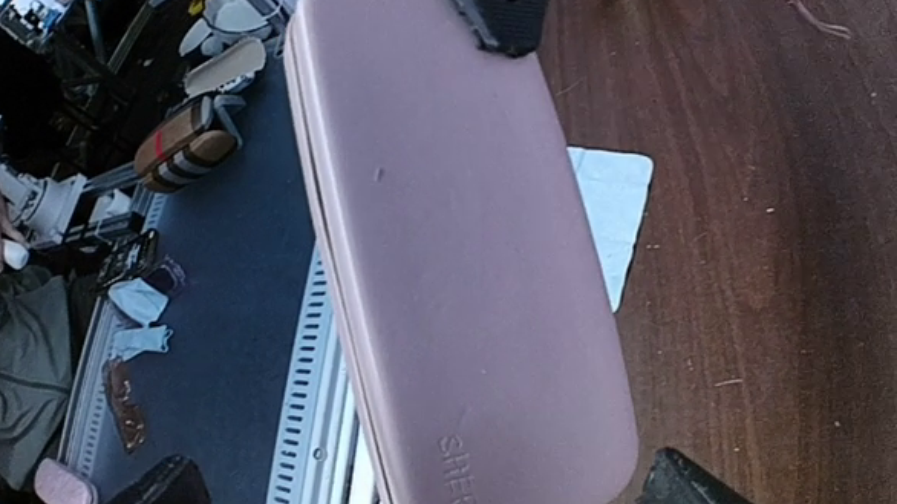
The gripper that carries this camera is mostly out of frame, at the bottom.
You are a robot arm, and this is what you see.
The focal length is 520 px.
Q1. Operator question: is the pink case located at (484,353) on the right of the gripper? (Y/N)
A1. Y.

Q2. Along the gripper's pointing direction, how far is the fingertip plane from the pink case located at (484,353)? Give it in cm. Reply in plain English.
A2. The along-axis distance from the fingertips to the pink case located at (484,353) works out to 3.3 cm.

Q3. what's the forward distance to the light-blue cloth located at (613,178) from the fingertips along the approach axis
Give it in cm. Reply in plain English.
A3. Ignoring sideways offset, the light-blue cloth located at (613,178) is ahead of the fingertips along the tool axis by 31.4 cm.

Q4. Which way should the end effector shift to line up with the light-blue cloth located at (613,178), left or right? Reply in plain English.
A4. The side of the gripper that the light-blue cloth located at (613,178) is on is the right.

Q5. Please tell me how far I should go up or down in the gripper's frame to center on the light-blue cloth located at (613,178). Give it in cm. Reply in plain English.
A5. In the gripper's own frame, the vertical correction needed to align with the light-blue cloth located at (613,178) is 4.8 cm down.

